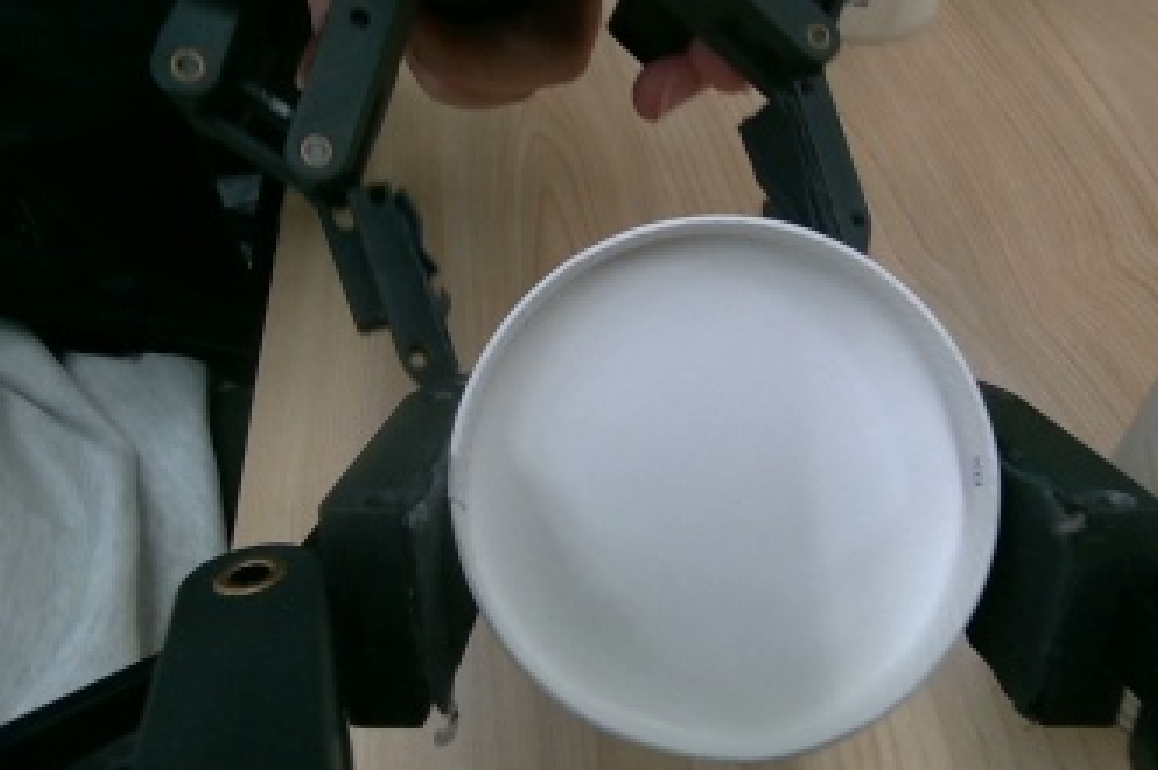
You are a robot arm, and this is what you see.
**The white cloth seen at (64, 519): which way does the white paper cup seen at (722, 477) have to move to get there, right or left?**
Left.

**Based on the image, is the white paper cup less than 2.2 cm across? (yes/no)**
No.

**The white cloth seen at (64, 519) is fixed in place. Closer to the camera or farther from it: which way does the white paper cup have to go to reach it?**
Farther.

